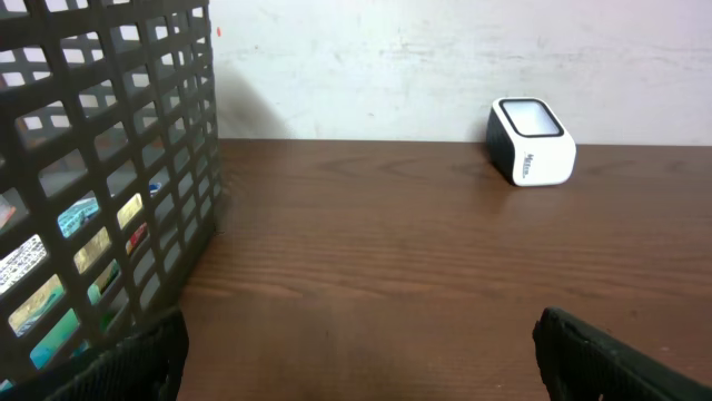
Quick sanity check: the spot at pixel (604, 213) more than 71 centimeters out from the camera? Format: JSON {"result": false}
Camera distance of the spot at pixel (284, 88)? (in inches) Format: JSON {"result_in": 21}
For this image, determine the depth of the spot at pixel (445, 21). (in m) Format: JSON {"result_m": 0.50}
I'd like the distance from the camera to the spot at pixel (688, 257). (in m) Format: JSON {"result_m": 0.37}
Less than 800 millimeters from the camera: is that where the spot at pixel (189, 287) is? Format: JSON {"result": true}
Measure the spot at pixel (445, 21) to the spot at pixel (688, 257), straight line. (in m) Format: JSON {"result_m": 0.40}
